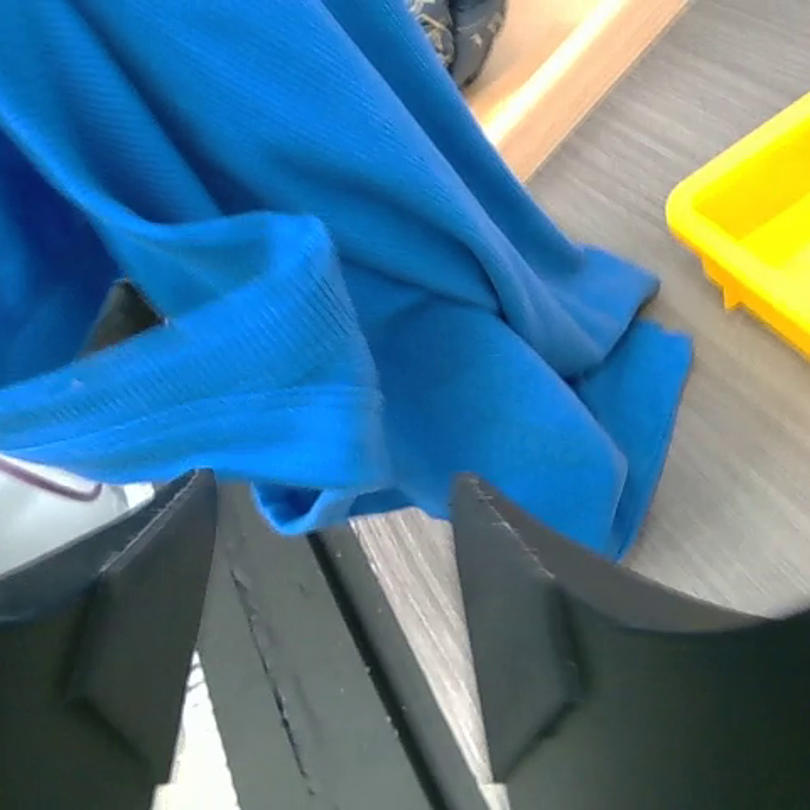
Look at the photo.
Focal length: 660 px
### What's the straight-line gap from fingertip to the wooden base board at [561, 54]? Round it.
0.43 metres

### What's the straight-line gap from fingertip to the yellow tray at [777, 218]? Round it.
0.36 metres

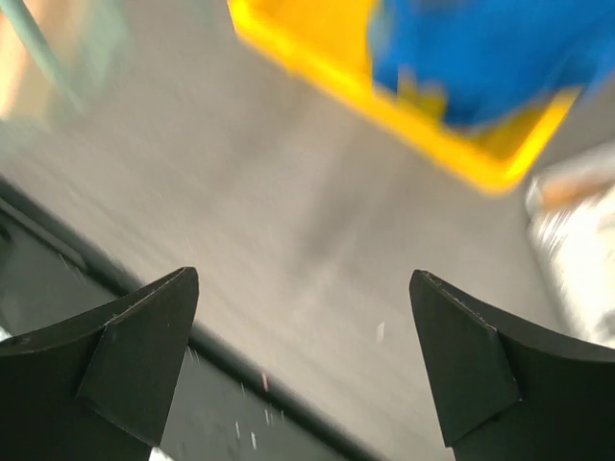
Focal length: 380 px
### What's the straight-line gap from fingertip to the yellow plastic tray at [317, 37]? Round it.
0.25 metres

